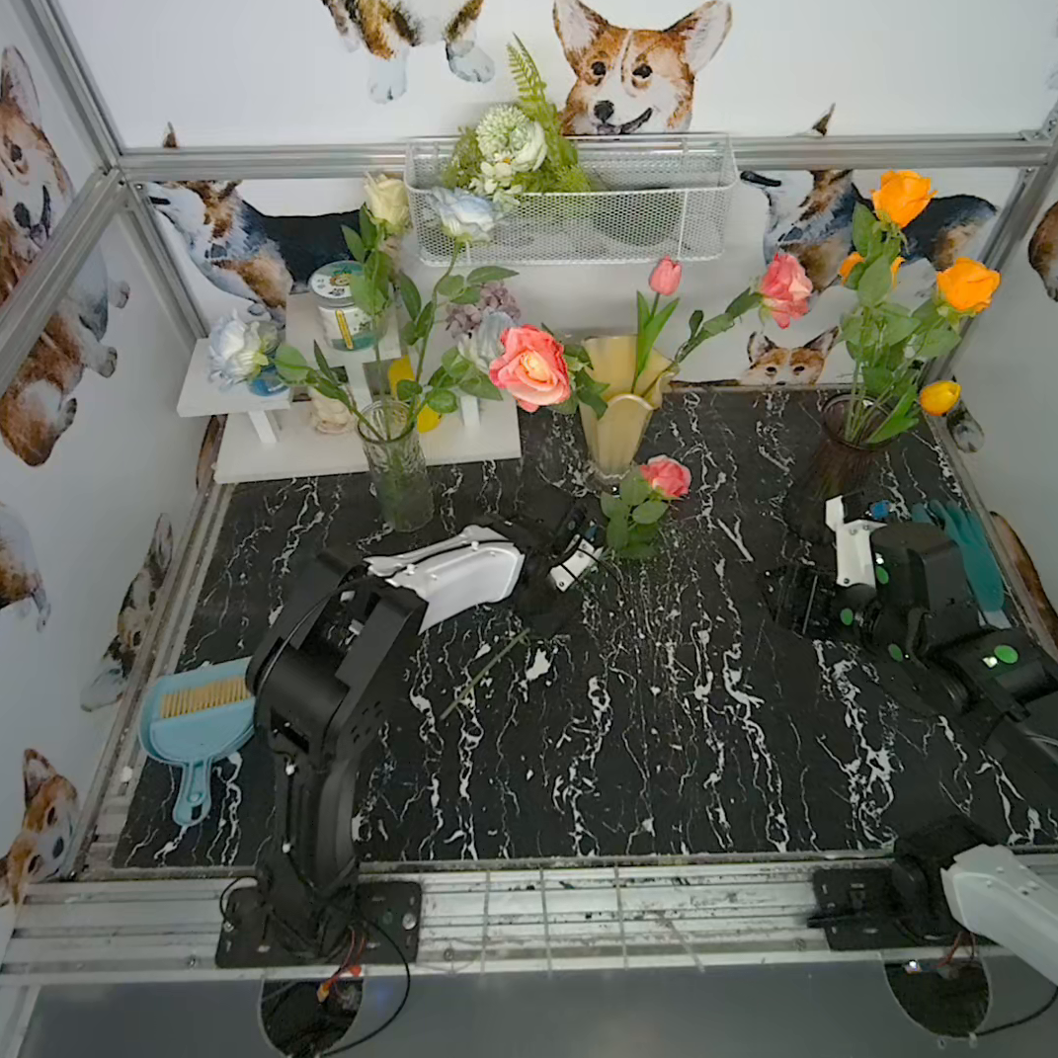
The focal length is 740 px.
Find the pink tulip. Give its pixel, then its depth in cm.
(664, 277), 90.5 cm
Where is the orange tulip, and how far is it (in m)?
(937, 399), 0.807 m
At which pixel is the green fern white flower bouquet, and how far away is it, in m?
(520, 148), 0.789 m
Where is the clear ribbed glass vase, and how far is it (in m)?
(405, 495), 1.011 m
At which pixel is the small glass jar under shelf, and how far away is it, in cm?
(324, 416), 117.4 cm
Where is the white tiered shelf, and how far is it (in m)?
(345, 395), 0.916 m
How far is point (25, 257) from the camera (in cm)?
78.7
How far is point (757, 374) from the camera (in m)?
1.266
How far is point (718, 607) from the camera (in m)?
0.990
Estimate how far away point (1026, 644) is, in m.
0.557
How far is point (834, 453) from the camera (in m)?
0.927
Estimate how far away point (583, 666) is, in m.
0.933
